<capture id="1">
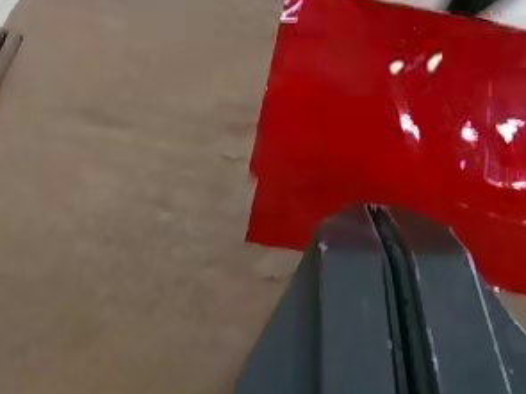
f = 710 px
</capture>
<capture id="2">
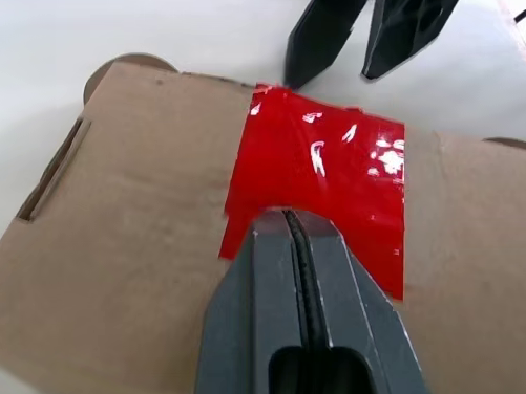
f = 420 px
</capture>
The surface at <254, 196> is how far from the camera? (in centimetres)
10.8
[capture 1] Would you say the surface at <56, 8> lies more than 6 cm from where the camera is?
yes
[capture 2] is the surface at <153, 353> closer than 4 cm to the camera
no
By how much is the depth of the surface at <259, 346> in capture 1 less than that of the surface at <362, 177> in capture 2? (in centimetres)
3.3
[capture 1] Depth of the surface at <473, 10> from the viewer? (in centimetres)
18.7
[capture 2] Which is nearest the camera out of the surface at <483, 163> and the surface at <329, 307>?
surface at <329, 307>
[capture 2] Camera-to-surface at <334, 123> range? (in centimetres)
12.1
